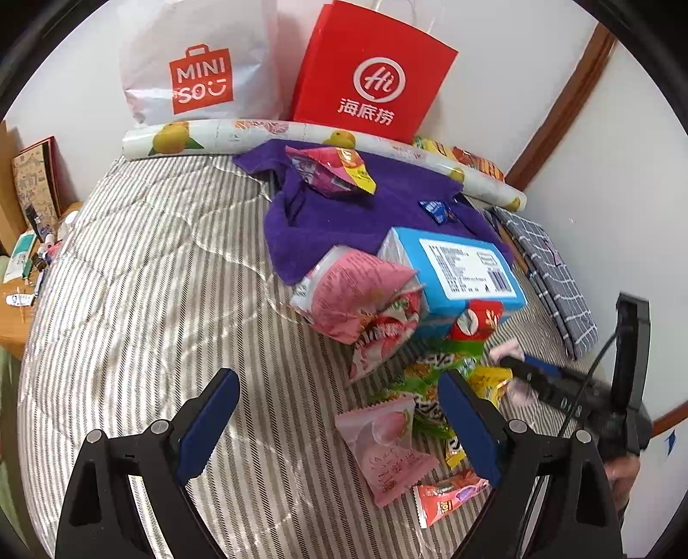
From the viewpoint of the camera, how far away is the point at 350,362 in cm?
20.4

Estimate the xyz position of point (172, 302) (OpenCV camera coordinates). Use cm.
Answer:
(-13.4, 0.3, 18.2)

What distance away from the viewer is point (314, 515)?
0.423ft

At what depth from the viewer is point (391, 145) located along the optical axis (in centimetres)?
37.5

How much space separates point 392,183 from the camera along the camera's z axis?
0.39m

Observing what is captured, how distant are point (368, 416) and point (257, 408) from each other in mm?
74

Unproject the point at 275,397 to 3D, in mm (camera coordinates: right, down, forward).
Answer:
(-44, 67, 169)

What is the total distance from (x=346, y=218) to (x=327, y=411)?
0.707 feet

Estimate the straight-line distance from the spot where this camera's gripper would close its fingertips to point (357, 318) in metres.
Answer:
0.05

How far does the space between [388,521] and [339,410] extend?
3.76 inches

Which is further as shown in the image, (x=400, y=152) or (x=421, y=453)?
(x=400, y=152)

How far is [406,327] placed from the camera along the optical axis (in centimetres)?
16.9

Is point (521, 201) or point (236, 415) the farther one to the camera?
point (521, 201)

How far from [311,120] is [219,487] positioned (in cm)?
47.6

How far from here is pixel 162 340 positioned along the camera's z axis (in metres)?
0.16

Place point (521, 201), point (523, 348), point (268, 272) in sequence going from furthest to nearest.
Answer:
point (521, 201)
point (523, 348)
point (268, 272)

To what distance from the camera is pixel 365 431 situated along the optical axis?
0.511 ft

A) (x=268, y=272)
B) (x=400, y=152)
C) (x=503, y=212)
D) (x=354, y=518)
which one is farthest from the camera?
(x=503, y=212)

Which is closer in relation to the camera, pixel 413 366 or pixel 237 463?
pixel 237 463

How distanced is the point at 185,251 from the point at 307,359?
0.15m

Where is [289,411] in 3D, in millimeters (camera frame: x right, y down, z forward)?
(-34, 76, 166)

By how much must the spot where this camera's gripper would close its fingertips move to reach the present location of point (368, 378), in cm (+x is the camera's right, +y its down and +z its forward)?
(2.3, 2.7, 6.8)

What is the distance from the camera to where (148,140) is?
9.50 inches

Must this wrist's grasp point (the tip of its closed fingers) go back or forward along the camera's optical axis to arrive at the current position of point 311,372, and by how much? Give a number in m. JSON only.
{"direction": "forward", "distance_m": 0.058}

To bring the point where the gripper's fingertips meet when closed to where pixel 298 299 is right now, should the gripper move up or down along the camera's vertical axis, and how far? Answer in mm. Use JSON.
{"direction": "up", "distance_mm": 35}

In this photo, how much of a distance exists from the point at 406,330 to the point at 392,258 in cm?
8.4

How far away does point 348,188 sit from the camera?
0.917 feet
